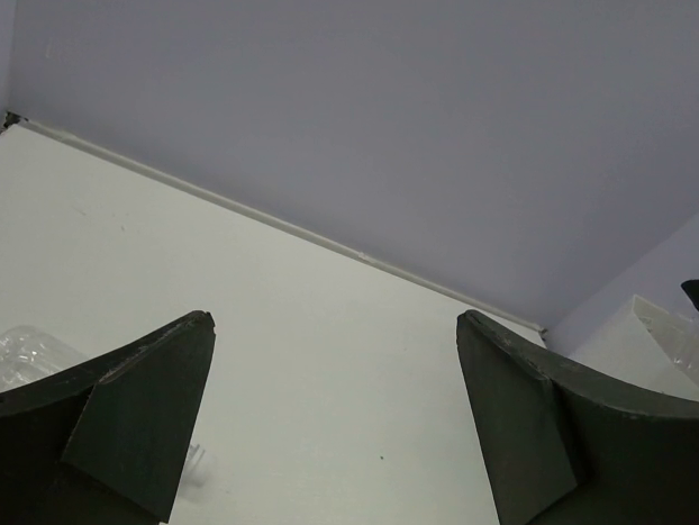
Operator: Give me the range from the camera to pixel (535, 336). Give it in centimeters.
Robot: Depth: 106.4 cm.
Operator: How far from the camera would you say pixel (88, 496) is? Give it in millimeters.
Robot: Roughly 80 mm from the viewpoint.
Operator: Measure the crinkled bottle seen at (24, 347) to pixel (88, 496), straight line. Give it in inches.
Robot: Approximately 16.5 in.
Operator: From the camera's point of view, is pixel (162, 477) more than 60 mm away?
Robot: yep
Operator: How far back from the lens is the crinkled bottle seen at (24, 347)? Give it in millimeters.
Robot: It's roughly 410 mm from the lens.
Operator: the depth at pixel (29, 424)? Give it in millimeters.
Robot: The depth is 66 mm.
